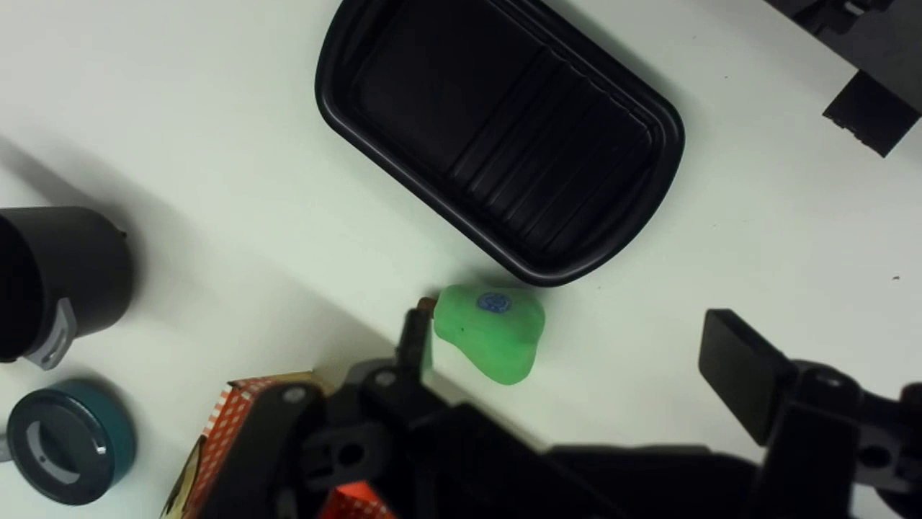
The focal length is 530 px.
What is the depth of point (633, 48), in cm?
37.4
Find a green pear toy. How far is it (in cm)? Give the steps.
Position in the image: (493, 331)
Edge pixels: (475, 367), (498, 287)
Apparent size = √((498 - 475)² + (367 - 287)²) = 83 px
Actual size ≈ 6.0 cm
Distance from the camera = focal length × actual size / apparent size = 530 × 6.0 / 83 = 38.3 cm
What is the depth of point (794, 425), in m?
0.094
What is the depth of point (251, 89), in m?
0.423
